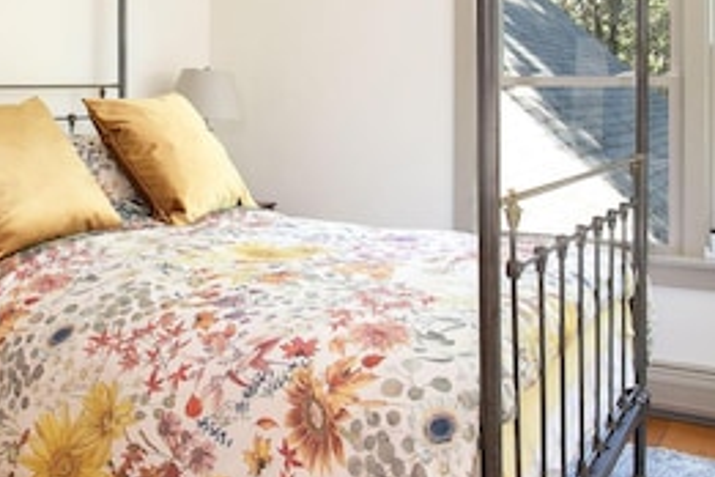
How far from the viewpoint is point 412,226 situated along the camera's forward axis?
13.3 feet

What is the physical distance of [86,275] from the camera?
223 cm

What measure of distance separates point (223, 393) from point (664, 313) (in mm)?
2326

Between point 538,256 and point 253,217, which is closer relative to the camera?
point 538,256

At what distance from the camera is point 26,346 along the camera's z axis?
207 centimetres

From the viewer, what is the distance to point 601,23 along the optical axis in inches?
147

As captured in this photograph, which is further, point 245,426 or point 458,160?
point 458,160

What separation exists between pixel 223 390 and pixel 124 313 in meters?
0.37

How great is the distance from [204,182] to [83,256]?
0.76m

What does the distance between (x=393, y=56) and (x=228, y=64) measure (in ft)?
2.85

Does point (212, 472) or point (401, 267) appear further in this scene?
point (401, 267)

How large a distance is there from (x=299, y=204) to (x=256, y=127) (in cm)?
43

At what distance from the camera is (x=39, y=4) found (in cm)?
339

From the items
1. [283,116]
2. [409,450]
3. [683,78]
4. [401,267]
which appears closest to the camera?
[409,450]

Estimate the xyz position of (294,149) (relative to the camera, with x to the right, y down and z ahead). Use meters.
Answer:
(-0.30, -0.42, 4.24)

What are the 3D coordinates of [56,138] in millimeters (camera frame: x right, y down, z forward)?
(-914, -302, 2711)

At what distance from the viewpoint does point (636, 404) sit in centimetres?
287

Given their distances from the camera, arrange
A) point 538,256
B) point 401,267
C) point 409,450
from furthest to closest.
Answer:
point 401,267 > point 538,256 > point 409,450

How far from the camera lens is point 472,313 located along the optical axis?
6.42 ft

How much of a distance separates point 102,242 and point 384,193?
178 cm

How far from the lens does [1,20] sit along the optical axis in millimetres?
3233

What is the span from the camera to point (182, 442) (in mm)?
1811

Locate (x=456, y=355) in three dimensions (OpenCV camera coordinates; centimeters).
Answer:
(17, 21, 175)
